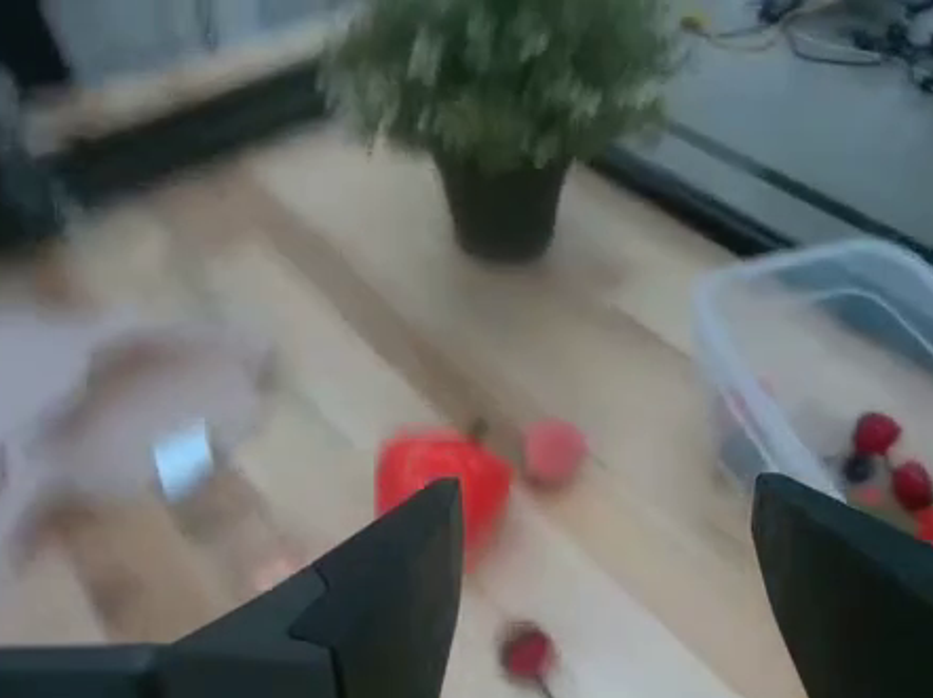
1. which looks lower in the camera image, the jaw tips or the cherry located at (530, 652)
The cherry located at (530, 652)
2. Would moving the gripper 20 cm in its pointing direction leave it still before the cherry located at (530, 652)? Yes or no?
No
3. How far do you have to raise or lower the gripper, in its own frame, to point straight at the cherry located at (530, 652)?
13.9 cm down
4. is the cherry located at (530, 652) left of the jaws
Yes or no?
Yes
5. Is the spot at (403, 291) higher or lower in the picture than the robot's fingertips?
Higher
